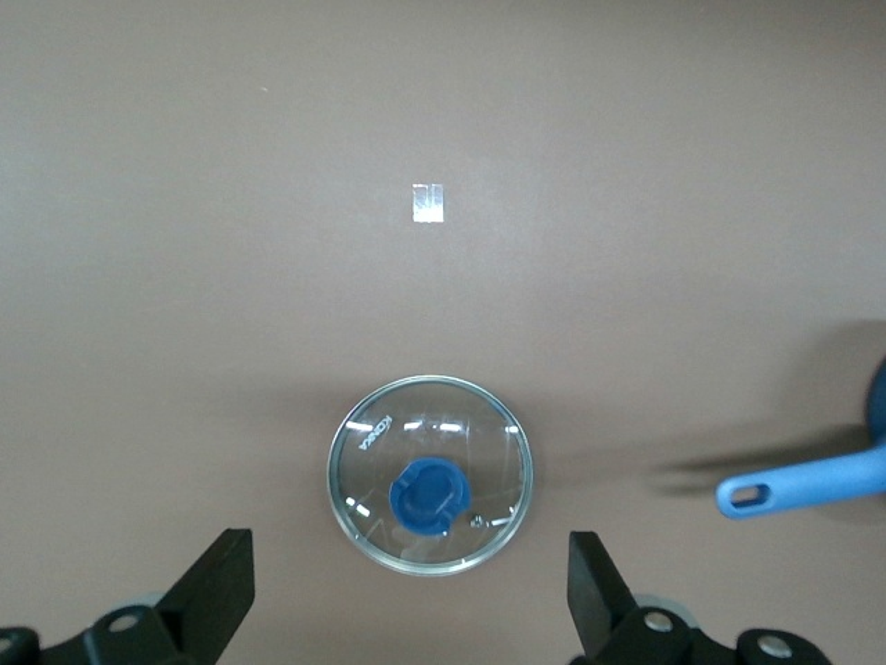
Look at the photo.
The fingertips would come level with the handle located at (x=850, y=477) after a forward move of 19.0 centimetres.
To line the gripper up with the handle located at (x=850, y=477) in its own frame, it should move 28.1 centimetres to the right and 4.8 centimetres down.
